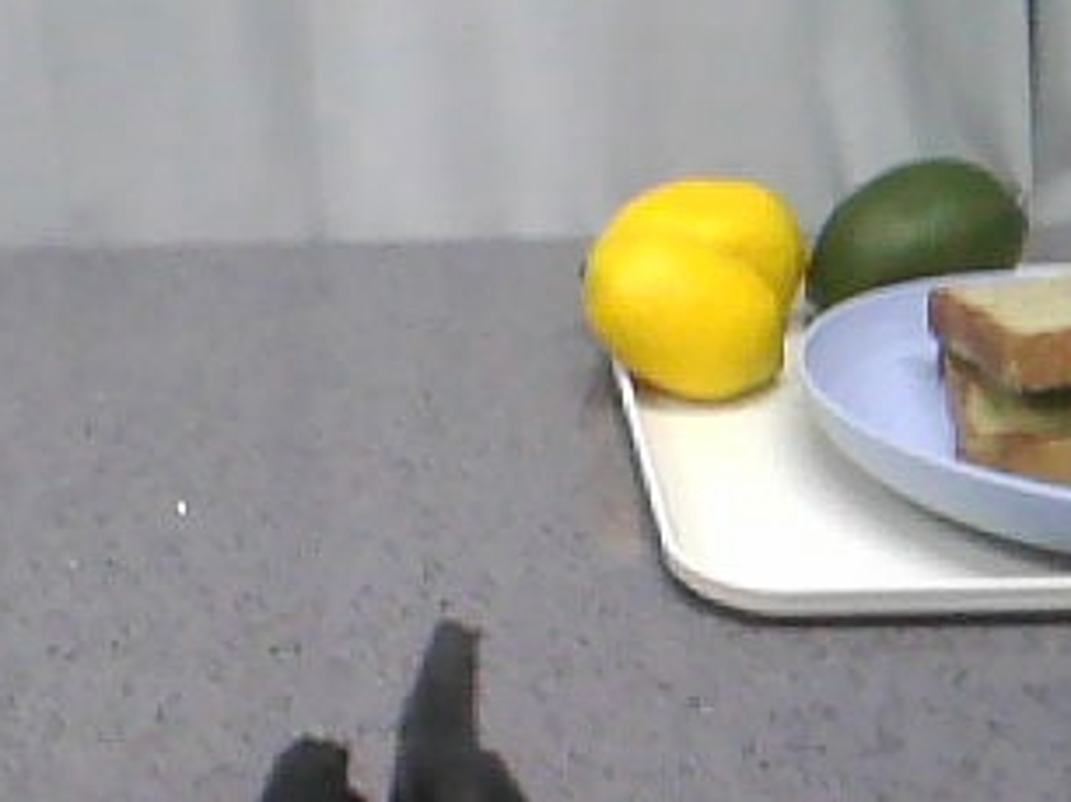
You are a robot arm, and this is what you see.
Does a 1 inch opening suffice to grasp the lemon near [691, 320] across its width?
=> no
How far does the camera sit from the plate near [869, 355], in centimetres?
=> 62.5 centimetres
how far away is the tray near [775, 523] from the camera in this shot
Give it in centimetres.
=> 56.5 centimetres
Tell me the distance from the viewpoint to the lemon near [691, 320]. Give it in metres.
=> 0.622 metres
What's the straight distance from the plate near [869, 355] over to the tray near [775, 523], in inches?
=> 3.8 inches
